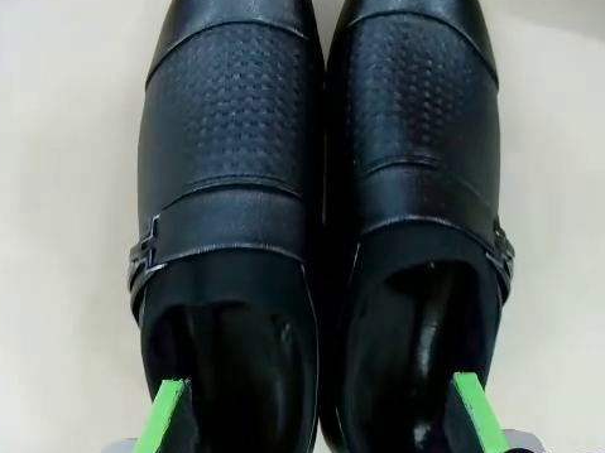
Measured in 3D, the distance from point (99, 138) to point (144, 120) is 51 millimetres.
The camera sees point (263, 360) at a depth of 145 millimetres.
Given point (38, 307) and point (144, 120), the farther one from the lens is point (38, 307).
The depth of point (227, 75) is 171 millimetres.
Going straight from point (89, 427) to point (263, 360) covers 176 millimetres.
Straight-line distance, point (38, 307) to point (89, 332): 35 millimetres.
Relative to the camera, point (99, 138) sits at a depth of 223 millimetres.
